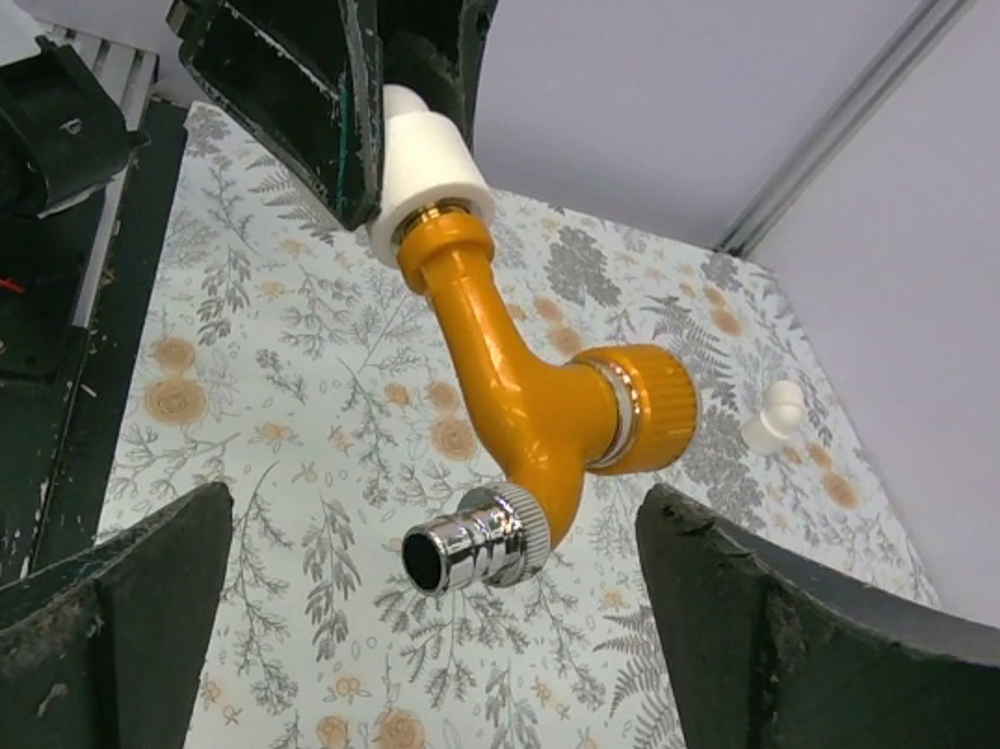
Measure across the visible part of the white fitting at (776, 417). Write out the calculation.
Real span ≈ 7.3 cm
Edge pixels: (755, 452), (797, 384)
Apparent span = √((797 - 755)² + (452 - 384)²) = 80 px
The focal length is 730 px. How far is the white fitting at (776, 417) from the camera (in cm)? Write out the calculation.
Depth = focal length · real span / apparent span = 730 · 7.3 / 80 = 66.6 cm
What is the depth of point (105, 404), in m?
0.464
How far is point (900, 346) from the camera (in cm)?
73.6
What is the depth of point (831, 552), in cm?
63.8
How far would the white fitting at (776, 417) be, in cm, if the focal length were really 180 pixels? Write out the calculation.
Depth = focal length · real span / apparent span = 180 · 7.3 / 80 = 16.4 cm
